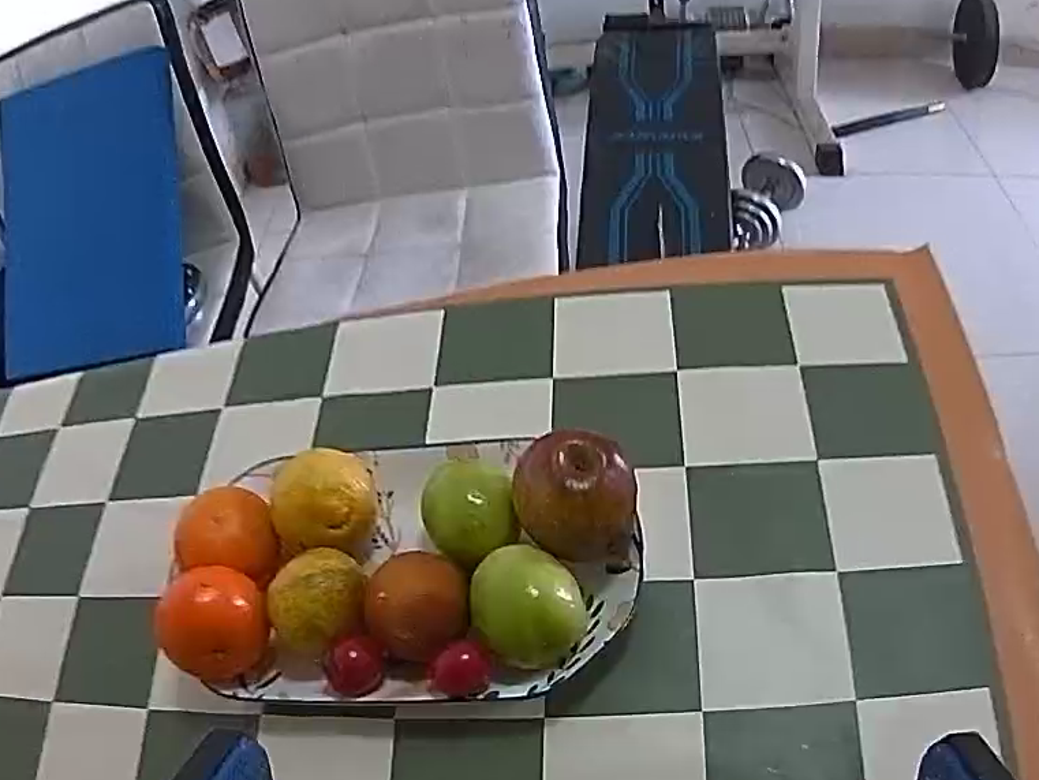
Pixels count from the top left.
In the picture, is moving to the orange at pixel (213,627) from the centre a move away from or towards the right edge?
Away from.

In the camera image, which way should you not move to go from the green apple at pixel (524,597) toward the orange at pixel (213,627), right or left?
Right.

